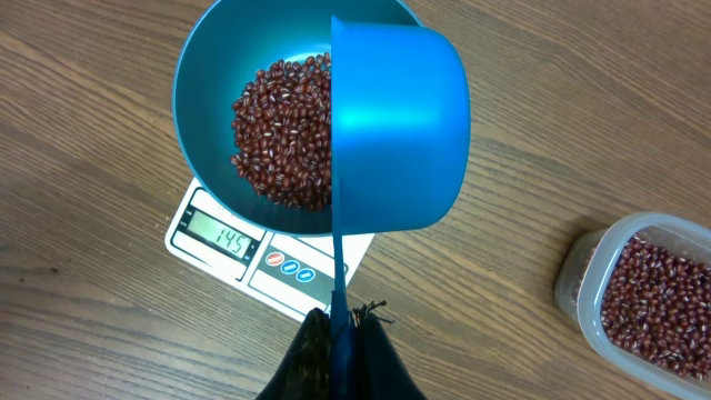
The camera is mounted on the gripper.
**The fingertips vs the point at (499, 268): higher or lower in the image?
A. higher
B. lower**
B. lower

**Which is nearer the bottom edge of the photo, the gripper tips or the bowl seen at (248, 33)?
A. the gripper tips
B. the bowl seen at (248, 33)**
A. the gripper tips

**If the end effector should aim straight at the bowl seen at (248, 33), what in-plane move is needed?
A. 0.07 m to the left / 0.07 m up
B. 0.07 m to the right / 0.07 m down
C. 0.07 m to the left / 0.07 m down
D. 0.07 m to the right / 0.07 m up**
A. 0.07 m to the left / 0.07 m up

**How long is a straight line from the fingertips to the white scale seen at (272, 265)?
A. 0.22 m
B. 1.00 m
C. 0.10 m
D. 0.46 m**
A. 0.22 m

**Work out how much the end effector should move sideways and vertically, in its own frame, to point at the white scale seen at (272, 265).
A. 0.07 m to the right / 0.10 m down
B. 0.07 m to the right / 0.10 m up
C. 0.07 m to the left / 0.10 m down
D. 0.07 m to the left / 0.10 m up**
C. 0.07 m to the left / 0.10 m down

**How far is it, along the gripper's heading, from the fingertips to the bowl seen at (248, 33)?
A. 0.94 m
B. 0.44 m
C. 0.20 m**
C. 0.20 m

